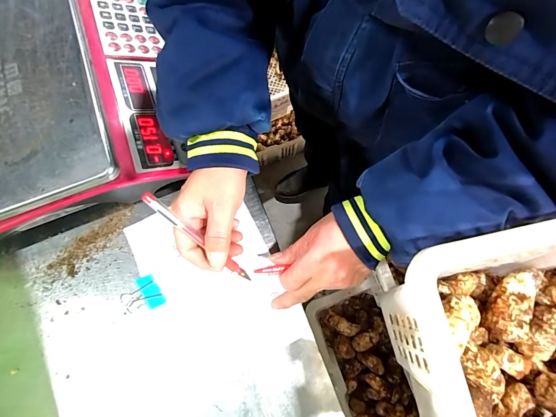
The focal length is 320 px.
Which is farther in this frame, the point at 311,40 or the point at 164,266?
the point at 164,266

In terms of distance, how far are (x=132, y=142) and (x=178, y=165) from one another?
0.178ft

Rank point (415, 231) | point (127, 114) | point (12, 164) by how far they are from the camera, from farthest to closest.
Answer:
point (127, 114)
point (12, 164)
point (415, 231)

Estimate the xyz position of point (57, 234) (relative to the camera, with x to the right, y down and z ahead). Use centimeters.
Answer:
(-27.7, 3.3, 39.8)

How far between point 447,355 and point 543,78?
0.482 feet

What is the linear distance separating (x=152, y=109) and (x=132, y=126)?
0.124ft

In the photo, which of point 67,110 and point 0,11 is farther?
point 0,11

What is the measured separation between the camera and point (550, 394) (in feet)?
0.820

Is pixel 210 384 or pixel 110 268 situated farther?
pixel 110 268

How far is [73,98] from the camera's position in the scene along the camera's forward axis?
0.328 meters

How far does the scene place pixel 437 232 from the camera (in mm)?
250

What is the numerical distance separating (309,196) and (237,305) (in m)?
0.846

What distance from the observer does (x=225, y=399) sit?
1.112 feet

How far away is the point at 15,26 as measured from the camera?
0.358 metres

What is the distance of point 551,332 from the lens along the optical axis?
0.844ft

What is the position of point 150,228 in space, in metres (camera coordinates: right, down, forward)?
(-0.158, 0.025, 0.393)

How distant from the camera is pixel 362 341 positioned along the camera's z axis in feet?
1.726

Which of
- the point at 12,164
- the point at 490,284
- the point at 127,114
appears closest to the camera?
the point at 490,284

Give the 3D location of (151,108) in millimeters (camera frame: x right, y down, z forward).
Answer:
(-152, -121, 382)

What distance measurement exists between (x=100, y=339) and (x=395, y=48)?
0.432 meters

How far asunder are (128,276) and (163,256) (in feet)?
0.155

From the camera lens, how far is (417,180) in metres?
0.259

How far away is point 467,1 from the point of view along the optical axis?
0.142 m
